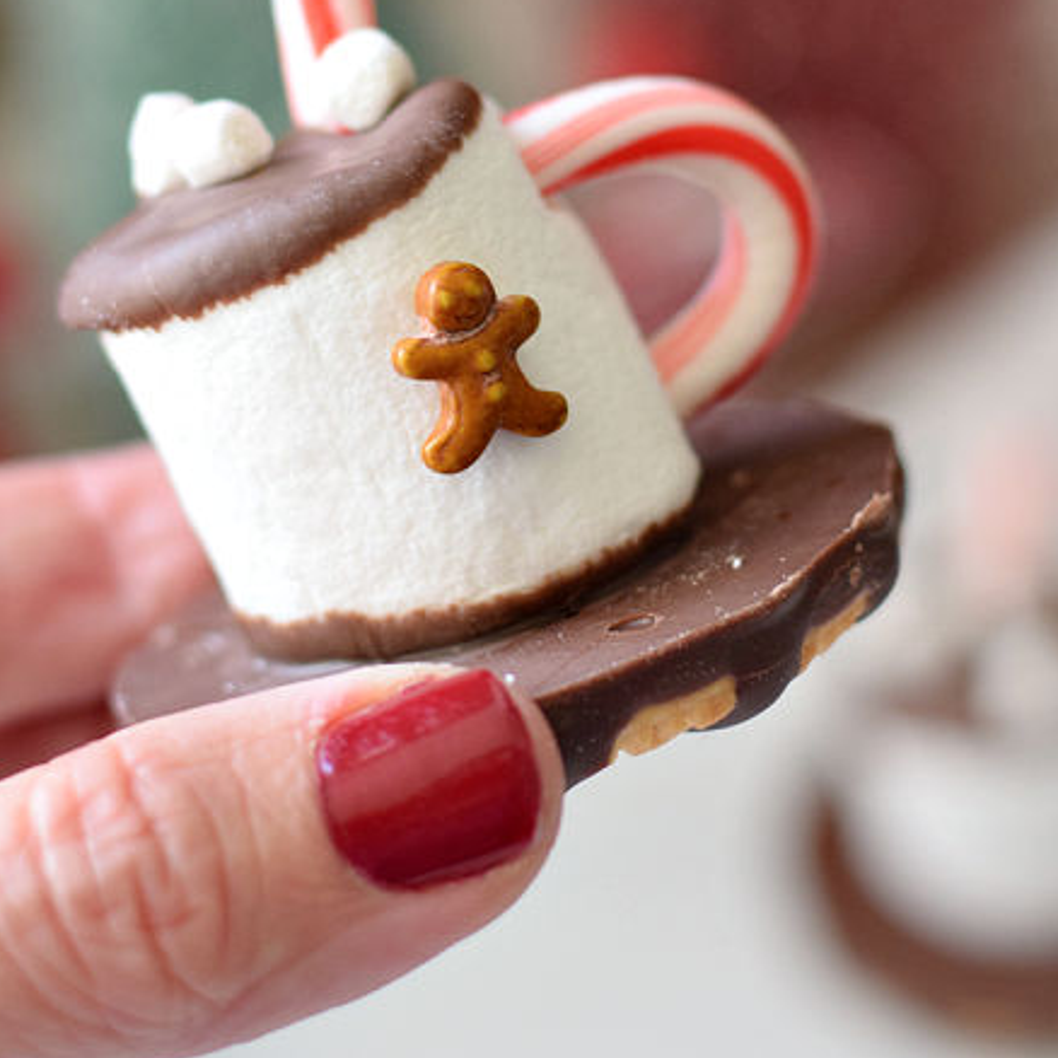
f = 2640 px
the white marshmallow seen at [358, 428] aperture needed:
3 cm
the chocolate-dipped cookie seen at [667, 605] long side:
5 cm
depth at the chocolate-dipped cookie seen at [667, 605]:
15 cm
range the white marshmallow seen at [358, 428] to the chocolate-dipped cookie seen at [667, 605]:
2 cm
